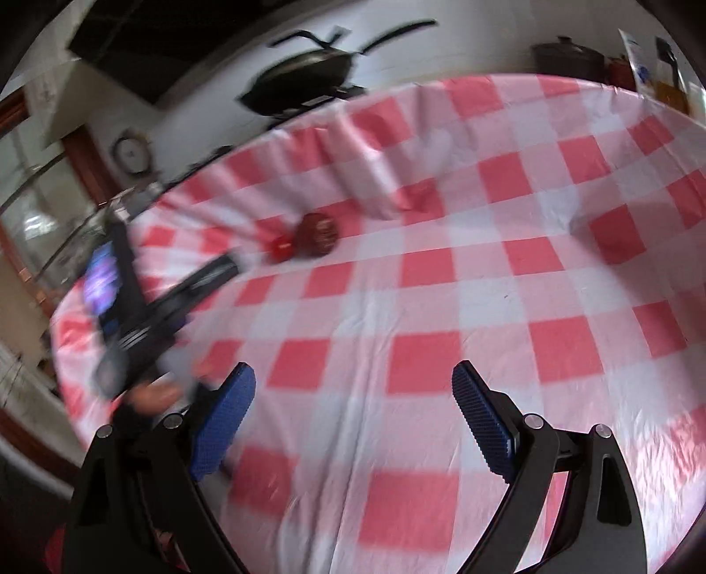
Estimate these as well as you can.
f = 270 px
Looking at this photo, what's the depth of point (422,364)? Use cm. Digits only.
20.0
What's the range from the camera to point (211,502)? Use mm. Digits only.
159
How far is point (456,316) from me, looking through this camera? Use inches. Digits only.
8.6
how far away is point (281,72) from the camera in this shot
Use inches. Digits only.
15.6
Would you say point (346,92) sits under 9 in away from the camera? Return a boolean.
false
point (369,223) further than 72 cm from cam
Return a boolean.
false
